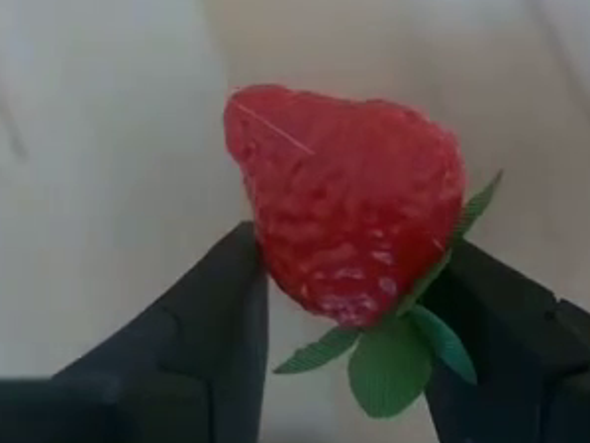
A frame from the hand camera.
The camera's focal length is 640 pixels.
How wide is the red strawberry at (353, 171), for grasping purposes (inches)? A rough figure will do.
Approximately 1 inch.

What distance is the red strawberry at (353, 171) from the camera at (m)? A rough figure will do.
Estimated at 0.09 meters.

